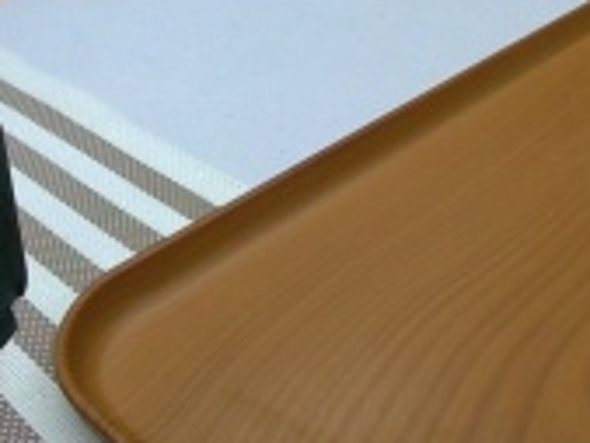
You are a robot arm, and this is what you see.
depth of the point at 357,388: 190 mm.
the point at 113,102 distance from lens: 331 mm.
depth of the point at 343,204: 256 mm.
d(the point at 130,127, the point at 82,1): 165 mm.
